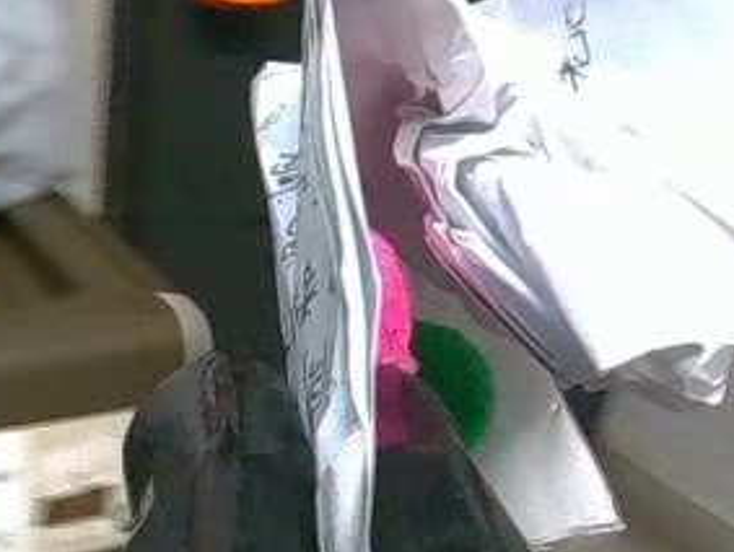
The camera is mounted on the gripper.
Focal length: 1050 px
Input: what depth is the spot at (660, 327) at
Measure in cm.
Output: 9.0
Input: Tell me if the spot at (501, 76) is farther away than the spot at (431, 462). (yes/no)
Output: Yes.
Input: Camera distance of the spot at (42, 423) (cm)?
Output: 35.3
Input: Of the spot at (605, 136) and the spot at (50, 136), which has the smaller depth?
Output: spot at (605, 136)
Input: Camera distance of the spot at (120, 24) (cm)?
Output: 87.1
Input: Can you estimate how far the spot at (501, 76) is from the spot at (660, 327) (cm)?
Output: 3.4
